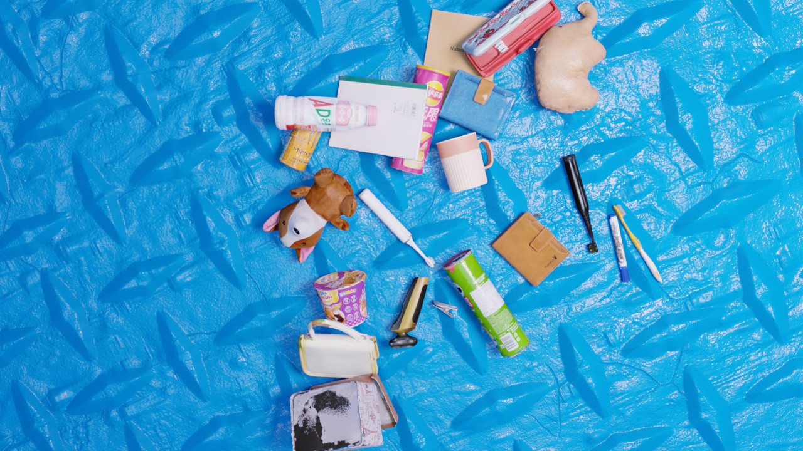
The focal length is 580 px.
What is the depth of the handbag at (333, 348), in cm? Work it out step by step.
Edges: (298, 347), (378, 348)
True size across the line of sight: about 16.8 cm
Size in the image = sqrt((378 - 298)^2 + (348 - 347)^2) = 80 px
Depth = focal length * true size / size in the image = 580 * 16.8 / 80 = 121.8 cm
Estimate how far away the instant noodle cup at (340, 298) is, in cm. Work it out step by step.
Edges: (350, 269), (350, 326)
True size across the line of sight: about 12.0 cm
Size in the image = 326 - 269 = 57 px
Depth = focal length * true size / size in the image = 580 * 12.0 / 57 = 122.1 cm
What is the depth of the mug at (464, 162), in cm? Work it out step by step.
Edges: (460, 136), (475, 187)
True size across the line of sight: about 11.0 cm
Size in the image = sqrt((475 - 460)^2 + (187 - 136)^2) = 53 px
Depth = focal length * true size / size in the image = 580 * 11.0 / 53 = 120.4 cm
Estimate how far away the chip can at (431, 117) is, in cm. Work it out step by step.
Edges: (433, 68), (406, 172)
True size across the line of sight: about 21.8 cm
Size in the image = sqrt((433 - 406)^2 + (172 - 68)^2) = 107 px
Depth = focal length * true size / size in the image = 580 * 21.8 / 107 = 118.2 cm
